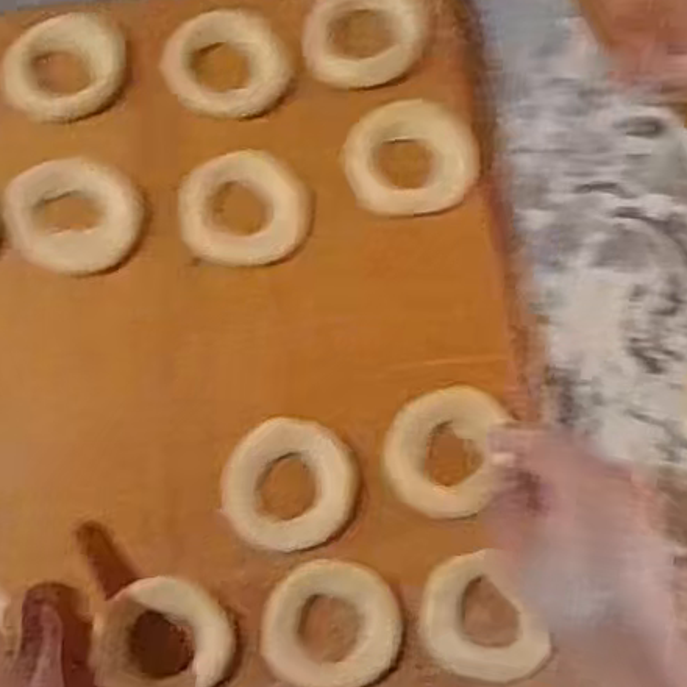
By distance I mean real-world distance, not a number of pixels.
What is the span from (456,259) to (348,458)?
0.538 ft

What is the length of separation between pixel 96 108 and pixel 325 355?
0.230 m

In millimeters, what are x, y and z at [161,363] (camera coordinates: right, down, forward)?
(-123, 13, 580)

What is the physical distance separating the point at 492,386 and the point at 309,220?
16.8 cm

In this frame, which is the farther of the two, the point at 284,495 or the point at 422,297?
the point at 422,297

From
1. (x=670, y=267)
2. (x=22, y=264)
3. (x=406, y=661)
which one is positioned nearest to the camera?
(x=406, y=661)

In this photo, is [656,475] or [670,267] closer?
[656,475]

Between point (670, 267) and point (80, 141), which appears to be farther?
point (670, 267)

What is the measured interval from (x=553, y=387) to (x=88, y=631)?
1.146ft

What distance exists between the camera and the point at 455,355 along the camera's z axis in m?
0.601

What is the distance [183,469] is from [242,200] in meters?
0.187

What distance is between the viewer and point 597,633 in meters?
0.413

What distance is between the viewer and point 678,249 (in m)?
0.659

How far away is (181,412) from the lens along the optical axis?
573mm

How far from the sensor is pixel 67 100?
1.960 feet

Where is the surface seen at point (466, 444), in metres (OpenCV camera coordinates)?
(0.075, 0.062, 0.536)

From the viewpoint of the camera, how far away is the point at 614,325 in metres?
0.638

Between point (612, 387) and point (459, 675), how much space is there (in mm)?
230

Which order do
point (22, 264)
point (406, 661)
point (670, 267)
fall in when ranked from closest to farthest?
point (406, 661) → point (22, 264) → point (670, 267)

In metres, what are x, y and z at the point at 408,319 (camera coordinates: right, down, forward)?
(0.044, -0.016, 0.607)

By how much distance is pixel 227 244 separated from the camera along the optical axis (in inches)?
23.43

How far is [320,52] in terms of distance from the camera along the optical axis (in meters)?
0.621

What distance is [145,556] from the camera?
1.710 ft
